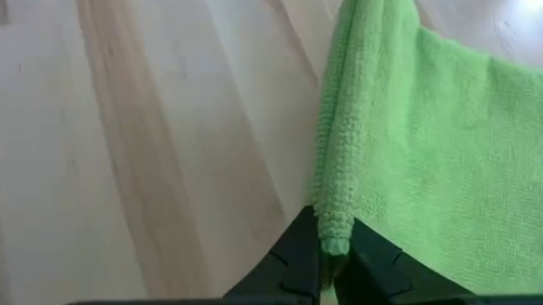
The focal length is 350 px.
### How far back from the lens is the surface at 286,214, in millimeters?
182 mm

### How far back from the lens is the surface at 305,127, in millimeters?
198 mm

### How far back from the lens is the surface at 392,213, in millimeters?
166 mm

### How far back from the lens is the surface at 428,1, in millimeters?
224 mm

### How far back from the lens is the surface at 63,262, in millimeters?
177 mm

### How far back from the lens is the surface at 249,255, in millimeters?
176 mm

